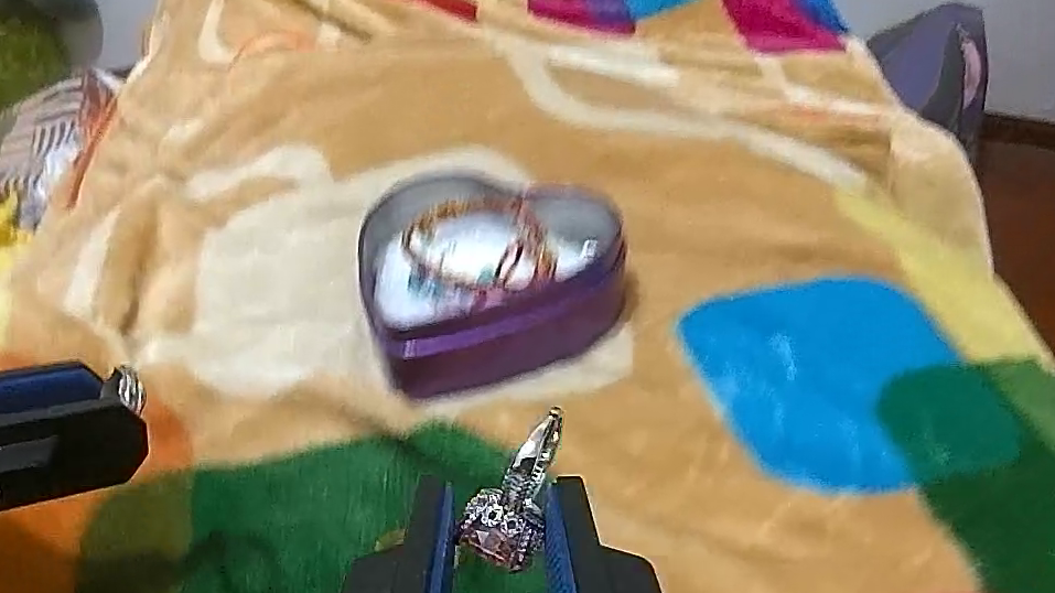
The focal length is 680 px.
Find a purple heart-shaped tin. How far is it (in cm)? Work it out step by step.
Pixel: (510, 343)
Opposite edges: (362, 305), (626, 239)
Size in pixels = √((626 - 362)² + (305 - 239)²) = 272 px
Physical size ≈ 9.3 cm
Distance from the camera = focal length × physical size / size in pixels = 680 × 9.3 / 272 = 23.3 cm
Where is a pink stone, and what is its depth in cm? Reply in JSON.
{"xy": [505, 527], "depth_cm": 11.8}
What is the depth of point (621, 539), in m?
0.17
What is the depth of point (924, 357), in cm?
21.0
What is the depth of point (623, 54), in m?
0.60
